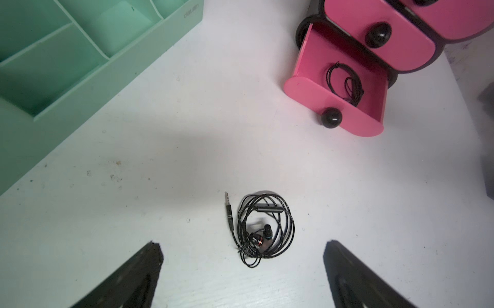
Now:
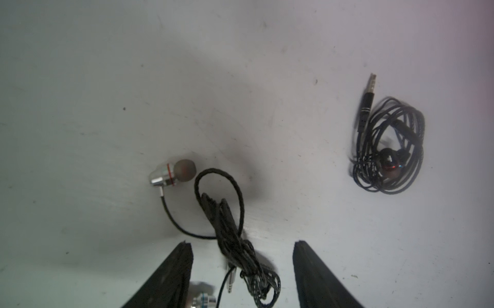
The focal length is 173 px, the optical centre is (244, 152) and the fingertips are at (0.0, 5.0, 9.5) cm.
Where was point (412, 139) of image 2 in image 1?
[280, 210]
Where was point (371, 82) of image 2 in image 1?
[227, 198]
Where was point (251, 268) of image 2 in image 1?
out of view
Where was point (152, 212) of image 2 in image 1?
out of view
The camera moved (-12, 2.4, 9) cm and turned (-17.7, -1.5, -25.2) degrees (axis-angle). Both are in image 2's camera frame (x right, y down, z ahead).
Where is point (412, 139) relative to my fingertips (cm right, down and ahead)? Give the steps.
Same point in image 1: (280, 210)
Lens distortion: small
With the camera's turn undone = (280, 210) rotated by (17.7, 1.5, 25.2) degrees = (267, 166)
Parallax in x = 267 − 412 = -145 px
Pixels from centre = 267 − 244 = 23 px
Depth = (focal length × move right − pixels from centre × move ahead) / parallax = (173 × (-12) − 23 × 9) / (-145) = (-2076 − 207) / (-145) = -2283 / (-145) = 15.7 cm
Right of the camera = (x − centre x) × depth / focal length = (412 − 244) × 15.7 / 173 = 15.2 cm
Down from the camera = (y − centre y) × depth / focal length = (139 − 152) × 15.7 / 173 = -1.2 cm
From the fingertips = (right, down, depth) − fingertips = (15.2, -1.2, 15.7) − (0.0, 5.0, 9.5) = (15.2, -6.2, 6.2) cm
Between the fingers? no
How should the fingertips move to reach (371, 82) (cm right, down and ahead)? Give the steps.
Same point in image 1: (227, 198)
Lens distortion: small
With the camera's turn undone = (227, 198) rotated by (17.7, 1.5, 25.2) degrees = (226, 135)
Parallax in x = 226 − 371 = -145 px
Pixels from centre = 226 − 244 = -18 px
Depth = (focal length × move right − pixels from centre × move ahead) / parallax = (173 × (-12) − (-18) × 9) / (-145) = (-2076 − (-162)) / (-145) = -1914 / (-145) = 13.2 cm
Right of the camera ≈ 9.8 cm
Down from the camera ≈ -5.0 cm
From the fingertips = (right, down, depth) − fingertips = (9.8, -5.0, 13.2) − (0.0, 5.0, 9.5) = (9.8, -10.0, 3.7) cm
Between the fingers? no
